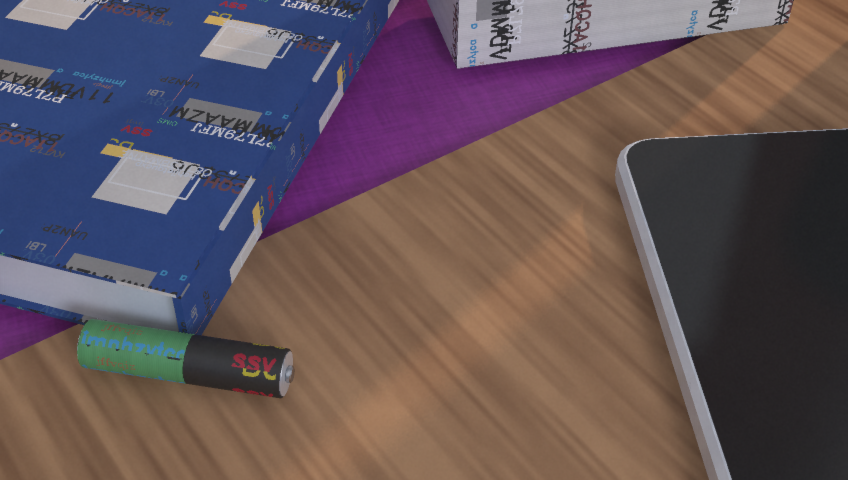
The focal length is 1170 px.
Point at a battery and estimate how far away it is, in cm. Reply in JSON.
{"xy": [186, 358], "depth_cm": 24.0}
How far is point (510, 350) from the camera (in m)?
0.255
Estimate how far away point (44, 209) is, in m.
0.260
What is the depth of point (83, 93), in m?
0.290
